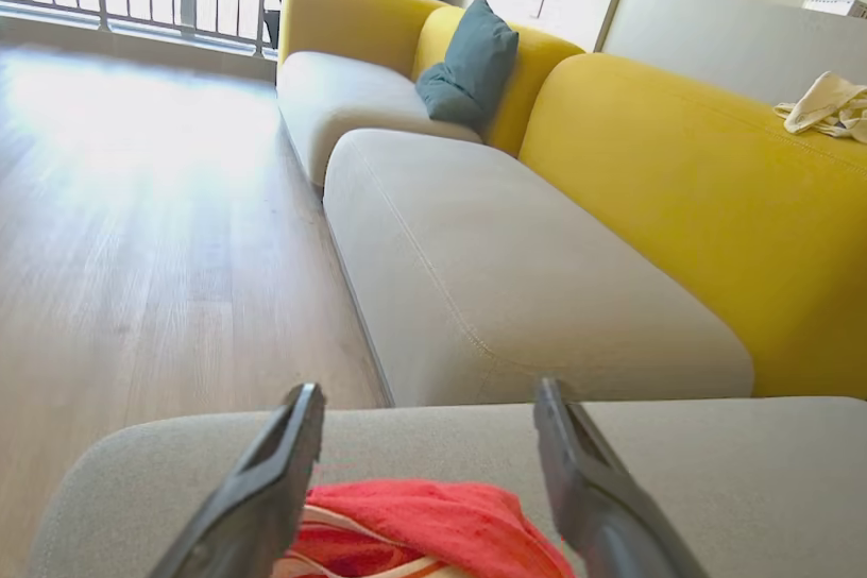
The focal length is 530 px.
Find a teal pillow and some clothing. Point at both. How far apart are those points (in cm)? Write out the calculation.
Teal pillow: at (468, 66), depth ≈ 166.4 cm
Clothing: at (425, 577), depth ≈ 23.1 cm
Offset in the image plane ≈ 89.9 cm
Depth offset = 166.4 - 23.1 = 143.3 cm
Straight-line distance = √(offset in the image plane² + depth offset²) = √(89.9² + 143.3²) = 169.2 cm
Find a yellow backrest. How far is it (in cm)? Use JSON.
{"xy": [733, 194], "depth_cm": 93.6}
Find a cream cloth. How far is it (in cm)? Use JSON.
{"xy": [855, 114], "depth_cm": 87.5}
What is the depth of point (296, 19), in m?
2.379
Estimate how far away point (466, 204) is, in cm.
105.5
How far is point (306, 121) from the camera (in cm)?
173.7
